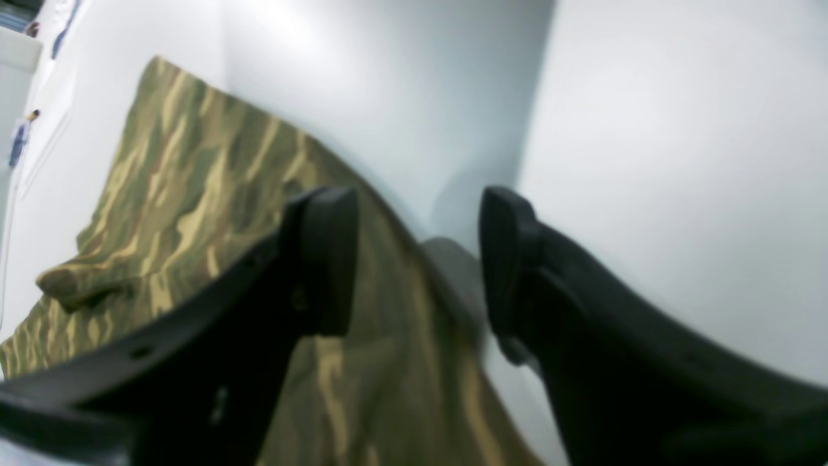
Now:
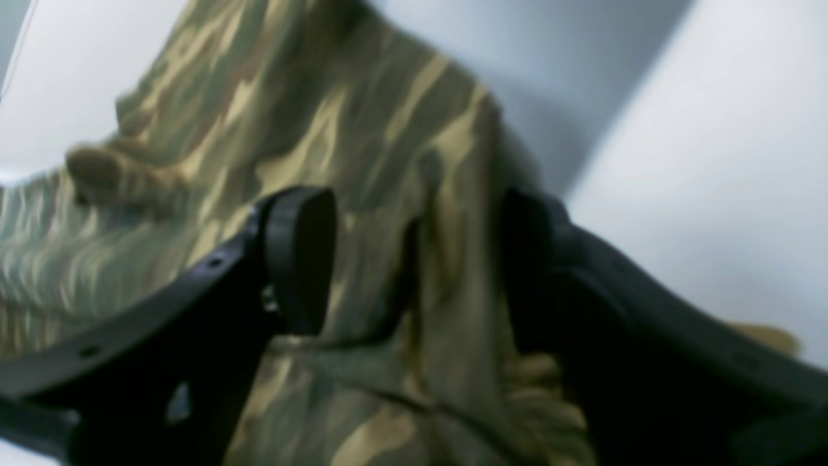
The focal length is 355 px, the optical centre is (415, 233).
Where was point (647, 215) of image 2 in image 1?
out of view
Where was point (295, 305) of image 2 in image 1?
on the gripper
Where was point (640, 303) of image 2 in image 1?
on the gripper
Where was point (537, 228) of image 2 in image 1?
on the gripper
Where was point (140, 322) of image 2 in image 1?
on the gripper
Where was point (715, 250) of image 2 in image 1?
out of view
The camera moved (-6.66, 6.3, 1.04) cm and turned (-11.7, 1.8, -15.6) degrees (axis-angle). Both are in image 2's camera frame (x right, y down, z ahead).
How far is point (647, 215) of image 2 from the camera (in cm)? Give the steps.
Match in image 1: out of view, so can't triangulate
Depth ≈ 10.8 cm
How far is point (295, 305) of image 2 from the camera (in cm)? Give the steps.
Match in image 1: it moves with the camera, so can't triangulate
Depth ≈ 8.8 cm
